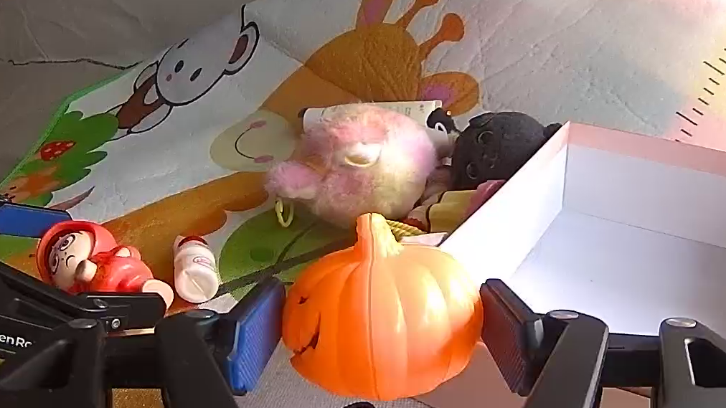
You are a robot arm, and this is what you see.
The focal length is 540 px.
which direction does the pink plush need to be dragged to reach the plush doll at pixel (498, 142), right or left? right
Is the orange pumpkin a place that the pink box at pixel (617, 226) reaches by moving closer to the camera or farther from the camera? closer
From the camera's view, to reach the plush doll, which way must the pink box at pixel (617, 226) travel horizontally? left
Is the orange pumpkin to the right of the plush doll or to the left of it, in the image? left
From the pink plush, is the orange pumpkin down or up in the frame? down
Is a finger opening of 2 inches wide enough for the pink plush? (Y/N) N
